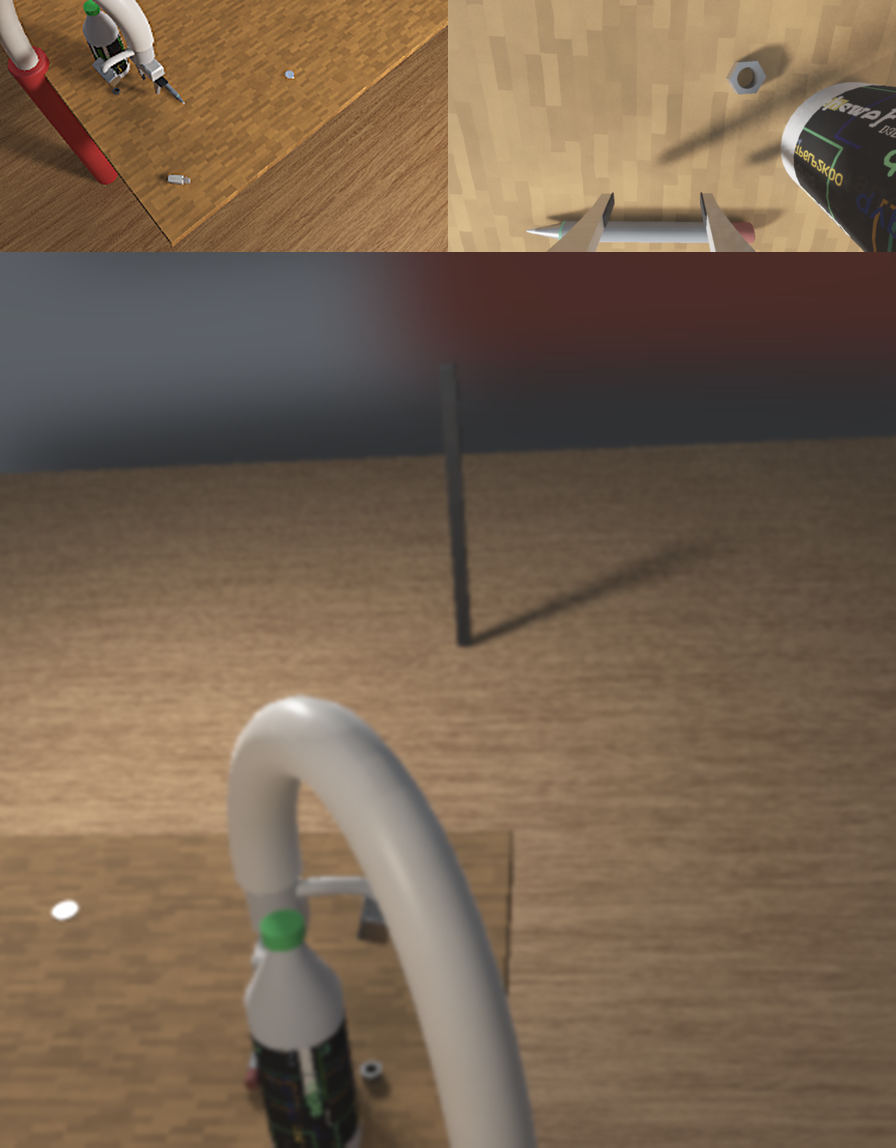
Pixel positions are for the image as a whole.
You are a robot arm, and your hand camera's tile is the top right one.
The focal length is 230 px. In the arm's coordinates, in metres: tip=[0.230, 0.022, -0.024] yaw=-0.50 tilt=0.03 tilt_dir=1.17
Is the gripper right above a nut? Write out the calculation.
Nut: at (755, 80)
Going straight down, the gripper lands at: (658, 182)
Offset right in the image ~ 0.051 m
Offset up in the image ~ 0.062 m
Image right, in the arm's axes = (cos(yaw), sin(yaw)) = (cos(-0.50), sin(-0.50)) = (0.878, -0.479)
Image up, in the arm's axes = (-sin(yaw), cos(yaw)) = (0.479, 0.878)
Move = offset right * image right + offset up * image up = 0.051 * (0.878, -0.479) + 0.062 * (0.479, 0.878) = (0.074, 0.030) m
New position = tip + move = (0.230, 0.022) + (0.074, 0.030) = (0.304, 0.052) m
Distance to move = sqrt(0.074**2 + 0.030**2) = 0.080 m
Lined up (within 0.02 m)? 0.080 >= 0.02, so no
